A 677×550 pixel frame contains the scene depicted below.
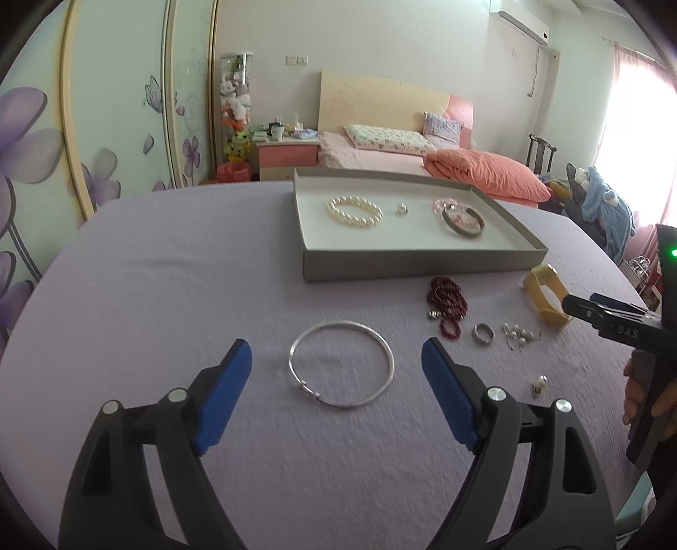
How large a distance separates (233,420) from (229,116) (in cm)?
207.5

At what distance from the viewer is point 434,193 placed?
413 mm

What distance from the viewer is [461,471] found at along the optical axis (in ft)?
0.377

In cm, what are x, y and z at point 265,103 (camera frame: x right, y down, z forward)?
(-59.1, -140.9, 172.1)

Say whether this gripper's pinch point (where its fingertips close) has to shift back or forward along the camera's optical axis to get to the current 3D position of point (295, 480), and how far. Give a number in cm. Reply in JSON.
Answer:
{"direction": "back", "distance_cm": 2.0}

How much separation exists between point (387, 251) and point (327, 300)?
0.066 m

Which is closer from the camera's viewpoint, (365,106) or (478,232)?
(478,232)

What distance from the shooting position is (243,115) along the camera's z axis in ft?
5.266

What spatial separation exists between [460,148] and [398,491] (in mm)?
2661

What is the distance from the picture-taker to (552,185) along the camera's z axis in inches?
66.94

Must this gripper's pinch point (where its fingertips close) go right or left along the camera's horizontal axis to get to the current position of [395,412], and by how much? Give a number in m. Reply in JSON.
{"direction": "right", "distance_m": 0.038}

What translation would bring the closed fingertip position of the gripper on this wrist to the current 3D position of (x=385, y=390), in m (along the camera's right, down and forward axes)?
(0.032, 0.042, 0.030)

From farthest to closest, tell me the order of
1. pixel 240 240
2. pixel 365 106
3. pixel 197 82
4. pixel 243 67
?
1. pixel 365 106
2. pixel 243 67
3. pixel 197 82
4. pixel 240 240

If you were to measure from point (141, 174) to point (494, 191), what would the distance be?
1731mm

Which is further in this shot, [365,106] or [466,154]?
[365,106]

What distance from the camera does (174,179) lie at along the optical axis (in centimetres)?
119.3

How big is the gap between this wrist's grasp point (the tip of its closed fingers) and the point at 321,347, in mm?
55

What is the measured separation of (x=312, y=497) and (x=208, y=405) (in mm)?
92

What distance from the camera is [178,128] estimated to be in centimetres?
110.6

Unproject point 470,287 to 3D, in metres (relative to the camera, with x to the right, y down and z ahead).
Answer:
(0.140, 0.011, 0.249)

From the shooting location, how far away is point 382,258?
223 millimetres

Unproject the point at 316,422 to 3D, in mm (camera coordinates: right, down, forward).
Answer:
(-13, 89, 140)

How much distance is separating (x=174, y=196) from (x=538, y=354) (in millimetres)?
521

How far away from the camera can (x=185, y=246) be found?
0.253 m

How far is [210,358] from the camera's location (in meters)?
0.162

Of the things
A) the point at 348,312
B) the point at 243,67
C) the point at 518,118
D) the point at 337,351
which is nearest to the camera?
the point at 337,351

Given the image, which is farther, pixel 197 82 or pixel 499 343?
pixel 197 82
